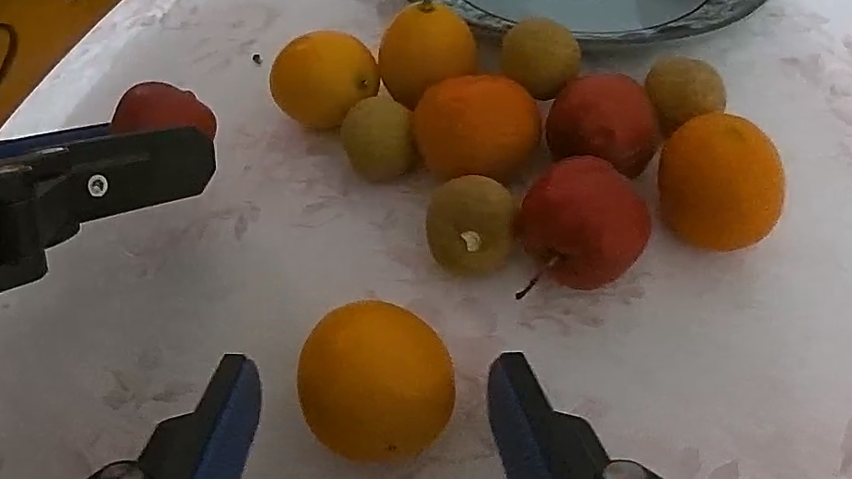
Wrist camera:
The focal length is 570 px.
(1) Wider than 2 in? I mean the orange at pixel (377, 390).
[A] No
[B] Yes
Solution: A
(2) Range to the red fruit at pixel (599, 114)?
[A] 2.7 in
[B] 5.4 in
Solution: B
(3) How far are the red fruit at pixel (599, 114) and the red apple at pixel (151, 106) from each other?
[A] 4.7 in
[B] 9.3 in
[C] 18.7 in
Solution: A
